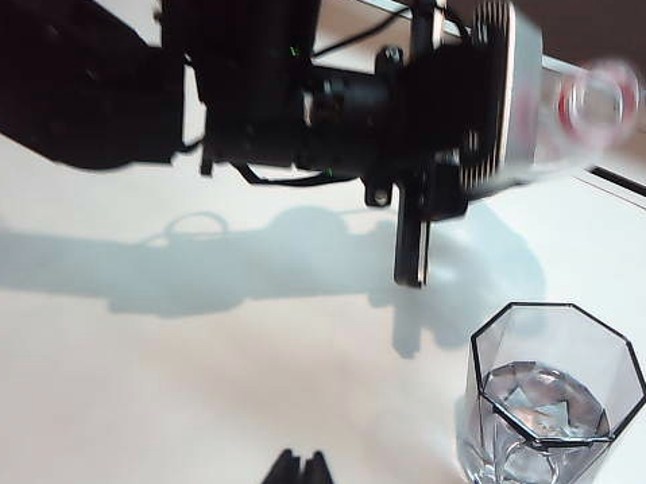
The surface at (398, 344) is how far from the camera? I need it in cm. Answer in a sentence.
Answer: The camera is 42.3cm from the surface at (398, 344).
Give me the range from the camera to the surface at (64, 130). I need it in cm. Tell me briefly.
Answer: 29.9cm or so.
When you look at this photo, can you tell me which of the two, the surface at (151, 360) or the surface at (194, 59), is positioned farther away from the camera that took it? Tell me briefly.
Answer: The surface at (151, 360), I'd say.
